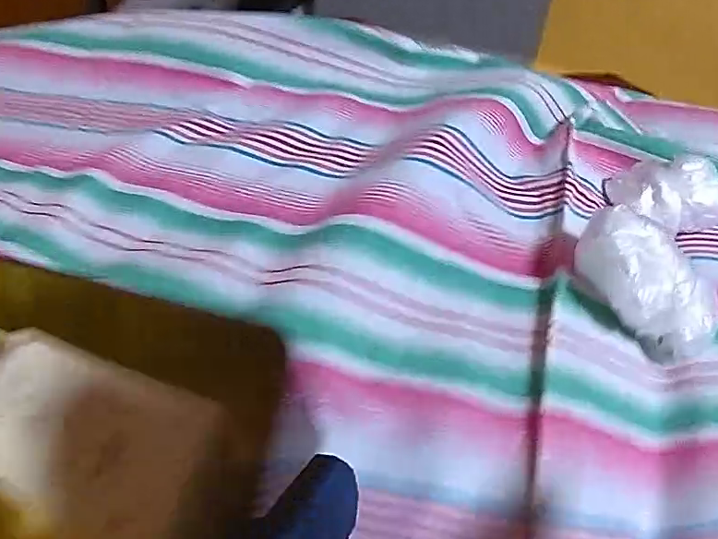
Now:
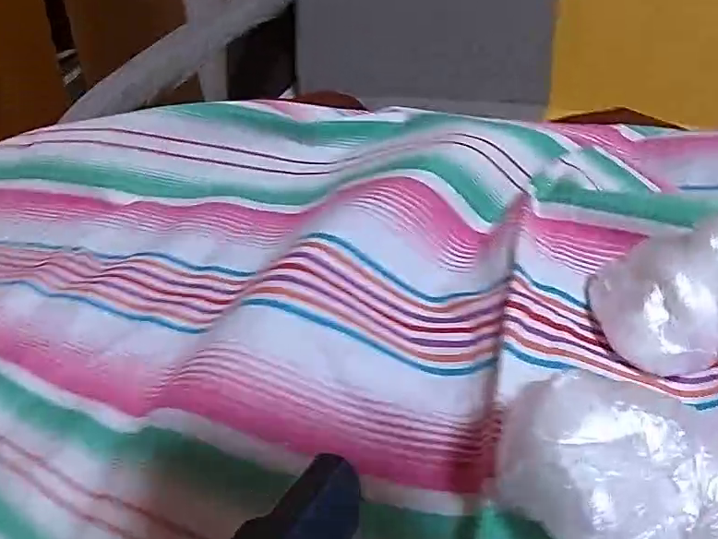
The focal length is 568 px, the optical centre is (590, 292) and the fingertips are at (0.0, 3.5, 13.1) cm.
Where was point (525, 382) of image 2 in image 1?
[576, 224]
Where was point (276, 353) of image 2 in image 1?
[425, 192]
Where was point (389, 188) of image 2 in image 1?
[478, 105]
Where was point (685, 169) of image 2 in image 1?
[659, 124]
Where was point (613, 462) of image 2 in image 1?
[640, 247]
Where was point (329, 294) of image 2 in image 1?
[455, 161]
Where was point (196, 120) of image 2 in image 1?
[304, 28]
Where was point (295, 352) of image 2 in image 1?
[438, 192]
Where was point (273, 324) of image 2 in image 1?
[424, 173]
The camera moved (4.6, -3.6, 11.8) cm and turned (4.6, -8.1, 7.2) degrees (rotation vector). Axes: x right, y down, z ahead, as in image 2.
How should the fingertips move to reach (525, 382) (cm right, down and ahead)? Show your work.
Same point in image 1: (576, 224)
Lens distortion: small
Without the rotation = (576, 224) rotated by (-4.6, 8.1, -7.2) degrees = (651, 267)
Disparity in x = 651 - 525 = 126 px
Pixels from centre = 651 - 590 = 61 px
Depth = (focal length · move right - pixels from centre · move ahead) / disparity = (568 · 4.6 - 61 · 11.8) / 126 = (2612.8 - 719.8) / 126 = 1893 / 126 = 15.0 cm
Right of the camera = (x - centre x) · depth / focal length = (525 - 590) · 15.0 / 568 = -1.7 cm
Down from the camera = (y - centre y) · depth / focal length = (382 - 292) · 15.0 / 568 = 2.4 cm
From the fingertips = (right, down, depth) - fingertips = (-1.7, 2.4, 15.0) - (0.0, 3.5, 13.1) = (-1.7, -1.1, 1.9) cm
Would the fingertips close on that exact spot? no
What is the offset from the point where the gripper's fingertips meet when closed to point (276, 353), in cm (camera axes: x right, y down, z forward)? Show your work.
Same point in image 1: (425, 192)
Lens distortion: too large to triangulate
Estimated depth ≈ 14.4 cm
Right of the camera ≈ -9.0 cm
Down from the camera ≈ 1.7 cm
From the fingertips = (right, down, depth) - fingertips = (-9.0, 1.7, 14.4) - (0.0, 3.5, 13.1) = (-9.0, -1.8, 1.3) cm
Would the fingertips close on that exact spot? no
